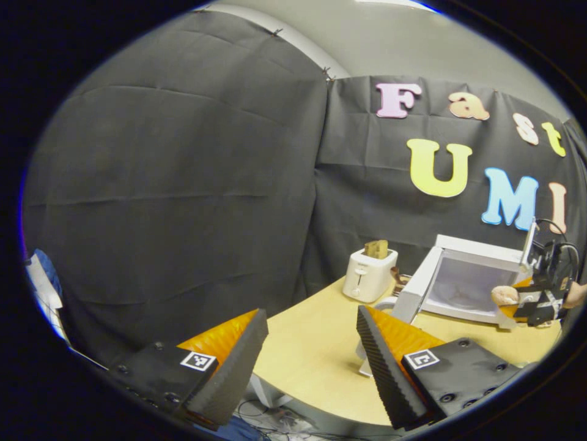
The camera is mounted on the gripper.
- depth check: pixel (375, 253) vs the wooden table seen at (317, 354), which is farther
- Farther: pixel (375, 253)
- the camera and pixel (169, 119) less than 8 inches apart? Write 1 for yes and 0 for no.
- 0
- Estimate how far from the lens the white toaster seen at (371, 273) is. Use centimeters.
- 57.6 centimeters or so.
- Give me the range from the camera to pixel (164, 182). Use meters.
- 0.532 meters, roughly.
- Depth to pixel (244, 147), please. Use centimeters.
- About 72.5 centimeters from the camera.
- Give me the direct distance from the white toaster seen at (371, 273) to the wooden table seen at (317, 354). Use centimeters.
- Around 34.2 centimeters.
